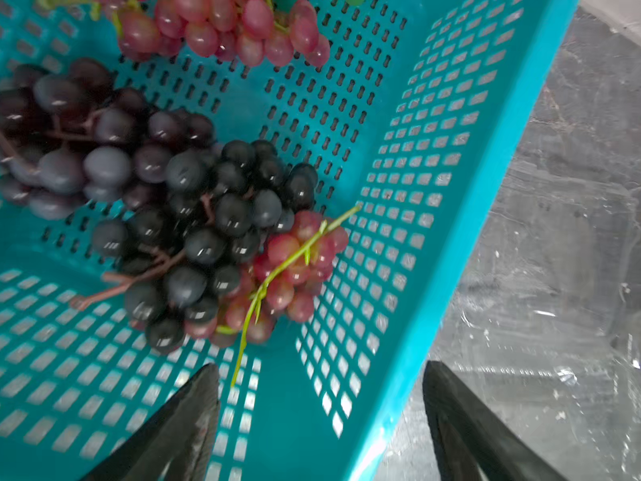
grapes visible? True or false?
True

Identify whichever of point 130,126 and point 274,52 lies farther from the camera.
Point 274,52

